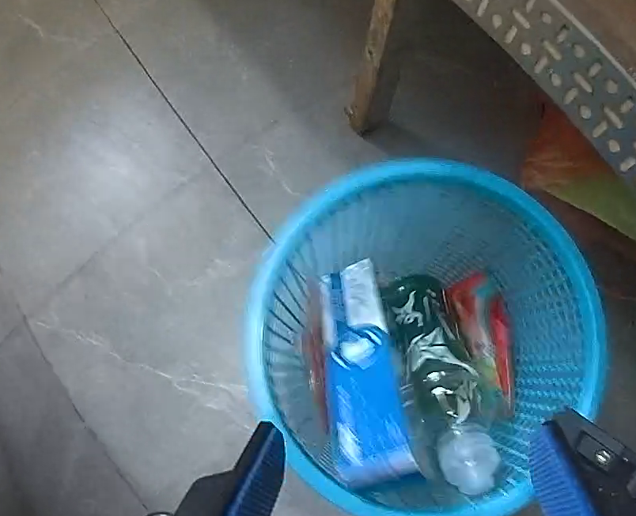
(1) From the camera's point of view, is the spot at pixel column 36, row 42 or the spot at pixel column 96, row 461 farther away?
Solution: The spot at pixel column 36, row 42.
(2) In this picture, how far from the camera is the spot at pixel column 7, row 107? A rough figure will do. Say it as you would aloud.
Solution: Fifty-nine centimetres.
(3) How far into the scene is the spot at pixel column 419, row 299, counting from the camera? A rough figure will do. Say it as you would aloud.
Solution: Forty-one centimetres.
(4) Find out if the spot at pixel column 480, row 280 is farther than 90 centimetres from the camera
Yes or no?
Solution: No.
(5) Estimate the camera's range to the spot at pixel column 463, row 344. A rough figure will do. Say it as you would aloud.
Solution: Forty centimetres.
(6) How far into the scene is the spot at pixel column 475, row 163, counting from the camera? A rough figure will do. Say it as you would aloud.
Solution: Fifty-seven centimetres.
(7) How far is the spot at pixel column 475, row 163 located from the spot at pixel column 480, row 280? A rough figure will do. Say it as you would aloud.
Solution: Twenty-three centimetres.
